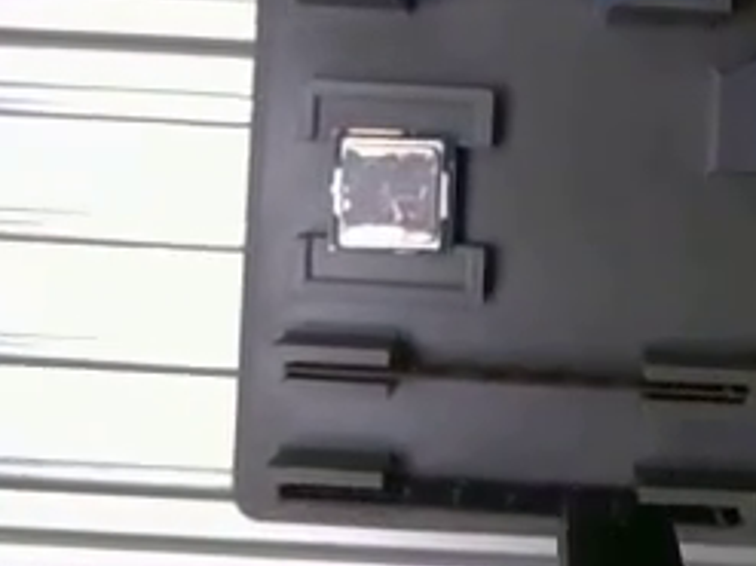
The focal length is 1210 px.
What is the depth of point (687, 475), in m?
0.368
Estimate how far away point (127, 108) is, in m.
0.376
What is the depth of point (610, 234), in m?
0.369
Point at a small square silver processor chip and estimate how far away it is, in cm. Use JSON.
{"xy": [393, 178], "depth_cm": 35.7}
